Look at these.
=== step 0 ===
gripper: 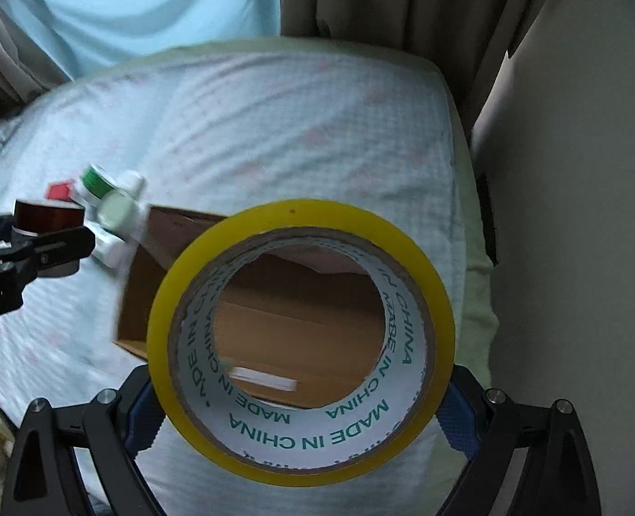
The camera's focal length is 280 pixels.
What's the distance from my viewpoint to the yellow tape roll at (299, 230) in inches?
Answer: Roughly 3.0 inches.
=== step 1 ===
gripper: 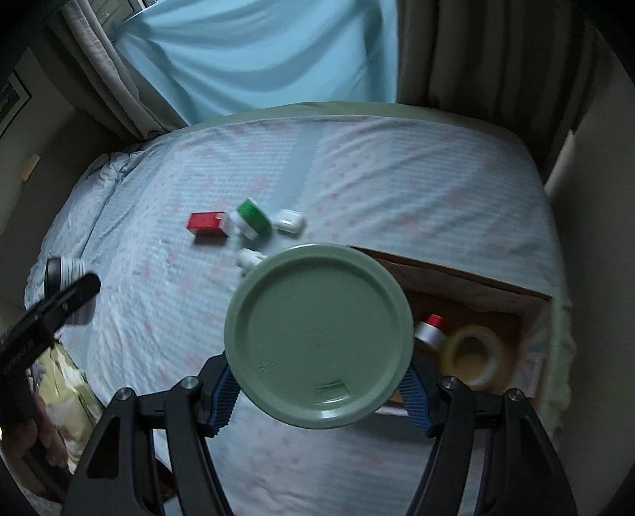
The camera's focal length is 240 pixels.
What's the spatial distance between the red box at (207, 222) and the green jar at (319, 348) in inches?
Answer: Roughly 17.0 inches.
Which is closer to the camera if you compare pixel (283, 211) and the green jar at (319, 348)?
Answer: The green jar at (319, 348).
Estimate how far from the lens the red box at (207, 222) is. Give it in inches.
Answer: Roughly 17.5 inches.
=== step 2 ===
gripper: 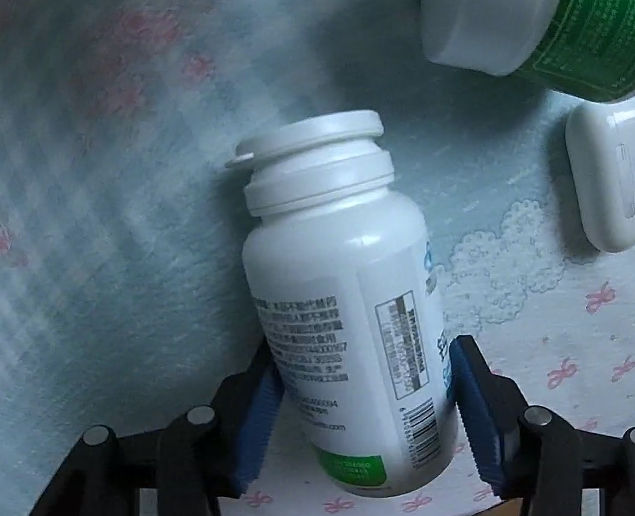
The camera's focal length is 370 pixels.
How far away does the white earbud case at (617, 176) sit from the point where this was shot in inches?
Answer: Roughly 3.5 inches.
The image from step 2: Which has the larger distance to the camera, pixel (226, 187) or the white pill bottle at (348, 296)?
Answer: Pixel (226, 187).
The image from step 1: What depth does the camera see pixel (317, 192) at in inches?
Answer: Roughly 18.5 inches.
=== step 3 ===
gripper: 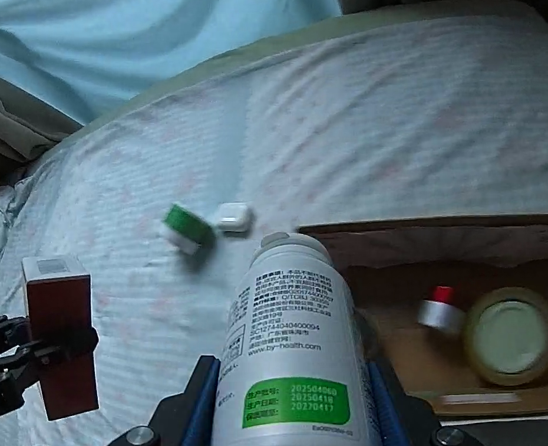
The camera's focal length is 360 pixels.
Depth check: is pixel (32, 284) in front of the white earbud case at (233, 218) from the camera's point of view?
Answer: Yep.
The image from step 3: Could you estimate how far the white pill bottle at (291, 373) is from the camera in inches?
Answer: Roughly 3.5 inches.
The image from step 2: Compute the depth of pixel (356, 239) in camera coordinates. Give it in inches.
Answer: Roughly 3.1 inches.
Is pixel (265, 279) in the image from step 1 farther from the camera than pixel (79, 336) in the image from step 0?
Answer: Nope.
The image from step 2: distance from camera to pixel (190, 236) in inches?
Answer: Roughly 4.9 inches.
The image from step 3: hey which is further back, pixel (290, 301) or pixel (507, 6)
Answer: Pixel (507, 6).
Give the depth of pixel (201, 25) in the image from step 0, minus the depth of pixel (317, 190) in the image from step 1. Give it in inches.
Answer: 4.0 inches.
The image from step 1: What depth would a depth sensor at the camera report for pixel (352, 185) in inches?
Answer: Roughly 18.4 inches.
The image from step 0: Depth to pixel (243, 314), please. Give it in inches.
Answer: Roughly 13.8 inches.
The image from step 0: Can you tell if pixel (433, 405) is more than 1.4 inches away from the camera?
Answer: Yep.
